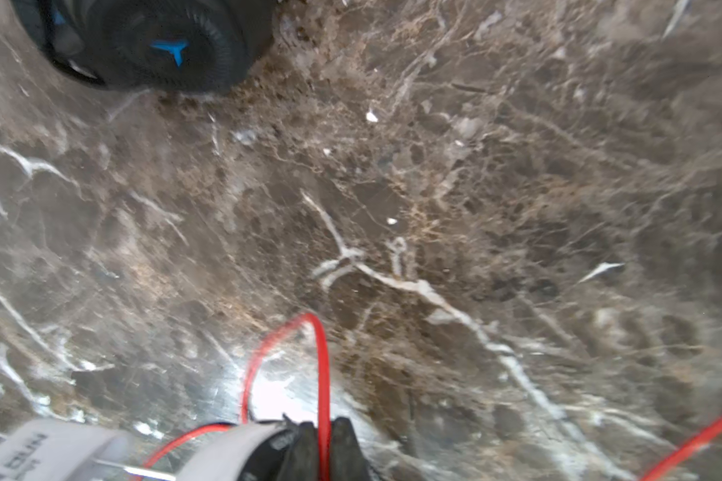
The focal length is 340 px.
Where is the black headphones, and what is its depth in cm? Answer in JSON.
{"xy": [161, 20], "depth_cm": 14.9}
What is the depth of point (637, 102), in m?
0.16
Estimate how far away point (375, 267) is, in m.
0.19
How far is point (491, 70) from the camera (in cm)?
17.4
